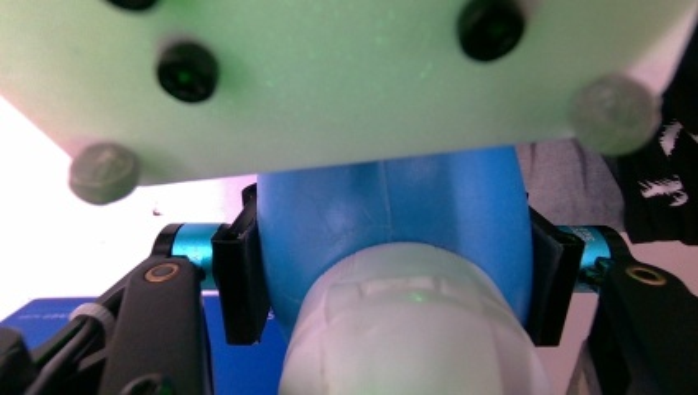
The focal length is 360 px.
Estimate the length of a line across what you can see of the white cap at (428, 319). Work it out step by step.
Actual size ≈ 3.6 cm
Opposite edges: (298, 319), (516, 319)
Size in pixels = 516 − 298 = 218 px
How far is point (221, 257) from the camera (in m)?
0.080
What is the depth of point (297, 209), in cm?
7.7
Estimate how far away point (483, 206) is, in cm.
7.5
